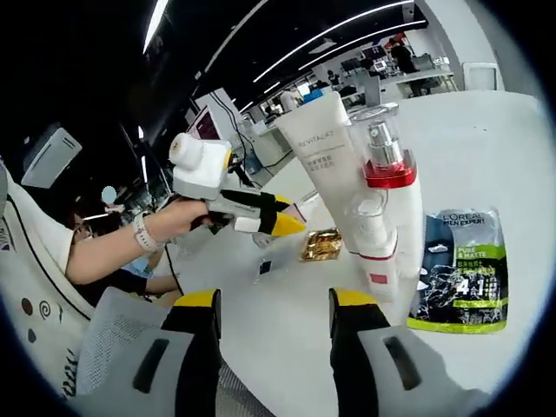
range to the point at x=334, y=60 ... 374cm.
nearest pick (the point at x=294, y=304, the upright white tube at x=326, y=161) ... The upright white tube at x=326, y=161.
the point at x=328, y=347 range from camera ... 14cm.
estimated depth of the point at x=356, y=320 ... 7cm.
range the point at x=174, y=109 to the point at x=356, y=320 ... 77cm.
